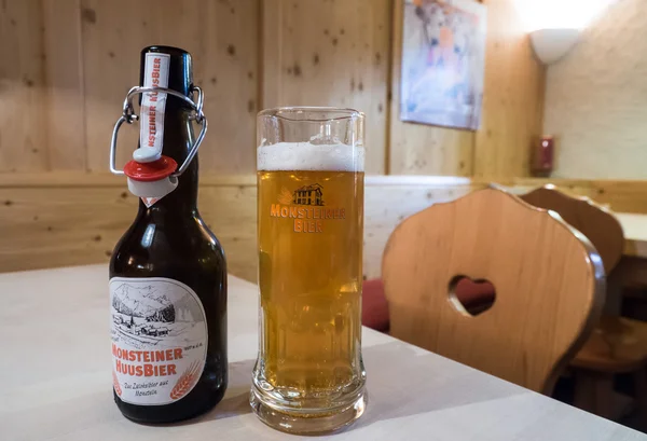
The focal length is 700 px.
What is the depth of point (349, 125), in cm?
42.1
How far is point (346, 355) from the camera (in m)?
0.43
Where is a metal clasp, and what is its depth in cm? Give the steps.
Position in the image: (135, 118)
Endpoints: (112, 133), (203, 113)
Apparent size = √((203 - 112)² + (133 - 113)²) = 93 px
Real size ≈ 5.3 cm
Distance from the camera = focal length · real size / apparent size = 700 · 5.3 / 93 = 39.9 cm
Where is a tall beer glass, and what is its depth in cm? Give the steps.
Position in the image: (308, 270)
Endpoints: (308, 431), (312, 108)
Apparent size = √((312 - 308)² + (431 - 108)²) = 323 px
Real size ≈ 19.2 cm
Distance from the camera = focal length · real size / apparent size = 700 · 19.2 / 323 = 41.6 cm
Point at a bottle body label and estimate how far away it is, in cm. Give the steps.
Position in the image: (155, 340)
Endpoints: (152, 277), (160, 404)
Apparent size = √((160 - 152)² + (404 - 277)²) = 127 px
Real size ≈ 7.1 cm
Distance from the camera = focal length · real size / apparent size = 700 · 7.1 / 127 = 39.1 cm
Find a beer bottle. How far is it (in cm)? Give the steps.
Position in the image: (165, 263)
Endpoints: (165, 46), (168, 422)
Apparent size = √((168 - 165)² + (422 - 46)²) = 376 px
Real size ≈ 21.0 cm
Distance from the camera = focal length · real size / apparent size = 700 · 21.0 / 376 = 39.1 cm
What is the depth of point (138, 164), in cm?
37.8
